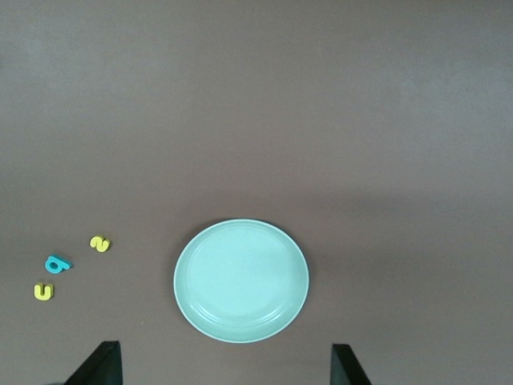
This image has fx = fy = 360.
Can you estimate how wide the blue plate actually is? I need it in centimeters.
19.6 cm

Give me the range from the camera to the blue plate. I need it in centimeters.
54.5 cm

